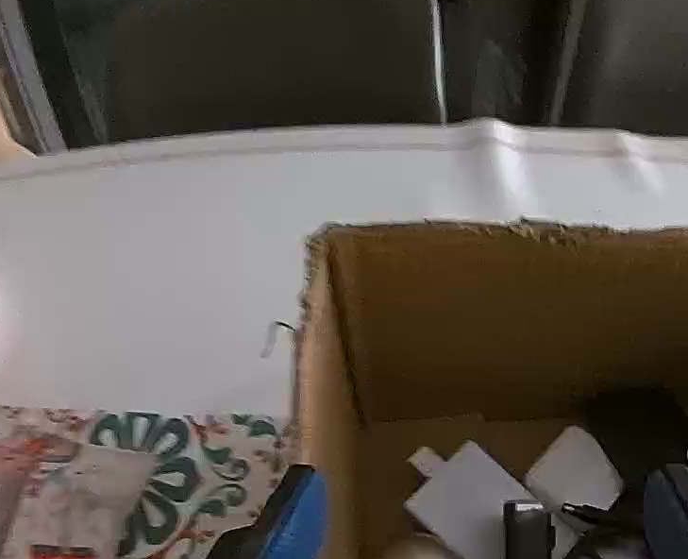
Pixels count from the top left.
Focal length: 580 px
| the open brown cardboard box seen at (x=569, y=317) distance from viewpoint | 23.5cm |
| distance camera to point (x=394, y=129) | 52.4cm |
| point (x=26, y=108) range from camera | 146.4cm |
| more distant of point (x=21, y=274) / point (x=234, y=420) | point (x=21, y=274) |
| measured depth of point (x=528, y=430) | 30.1cm |
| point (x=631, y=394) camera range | 27.2cm |
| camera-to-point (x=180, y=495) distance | 31.0cm |
